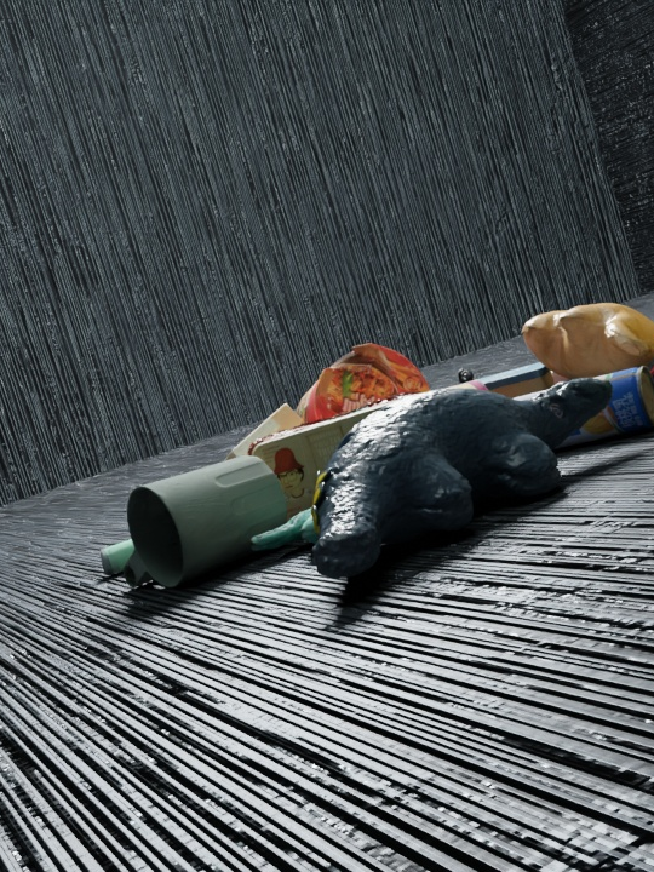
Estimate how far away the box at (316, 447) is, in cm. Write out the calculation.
Edge pixels: (272, 471), (386, 403)
Real span: about 11.8 cm
Span in pixels = sqrt((386 - 272)^2 + (471 - 403)^2) = 133 px
Focal length: about 1110 px
Depth = focal length * real span / span in pixels = 1110 * 11.8 / 133 = 98.5 cm
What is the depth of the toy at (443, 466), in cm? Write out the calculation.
Edge pixels: (313, 513), (610, 386)
Real span: about 23.2 cm
Span in pixels = sqrt((610 - 313)^2 + (513 - 386)^2) = 323 px
Depth = focal length * real span / span in pixels = 1110 * 23.2 / 323 = 79.7 cm
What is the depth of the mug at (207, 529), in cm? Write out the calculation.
Edge pixels: (132, 543), (285, 495)
Real span: about 13.2 cm
Span in pixels = sqrt((285 - 132)^2 + (543 - 495)^2) = 160 px
Depth = focal length * real span / span in pixels = 1110 * 13.2 / 160 = 91.6 cm
